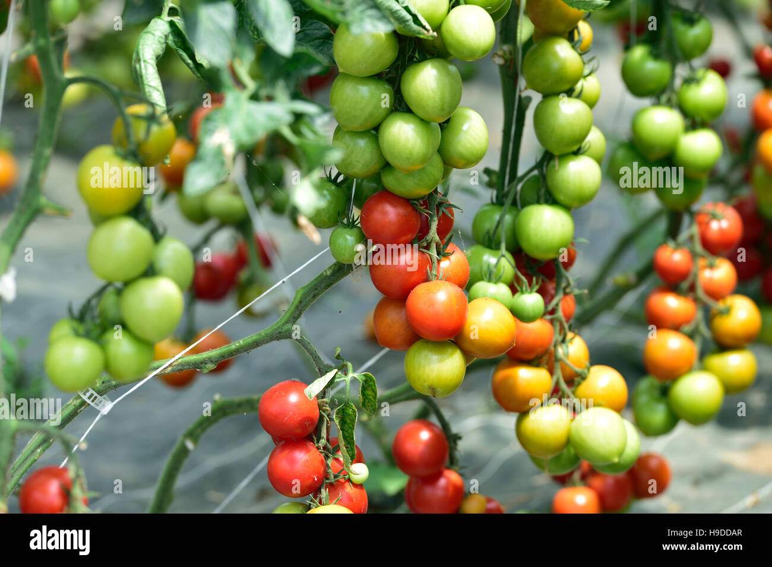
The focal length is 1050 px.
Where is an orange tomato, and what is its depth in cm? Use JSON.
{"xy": [487, 329], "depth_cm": 64.5}
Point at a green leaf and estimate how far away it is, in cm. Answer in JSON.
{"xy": [346, 431], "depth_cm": 64.2}
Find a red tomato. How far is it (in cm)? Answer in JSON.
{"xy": [288, 411], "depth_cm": 63.2}
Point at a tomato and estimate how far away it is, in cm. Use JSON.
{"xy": [108, 182], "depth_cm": 64.4}
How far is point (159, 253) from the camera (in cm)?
67.2
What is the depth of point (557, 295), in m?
0.744
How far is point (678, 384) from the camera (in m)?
0.853
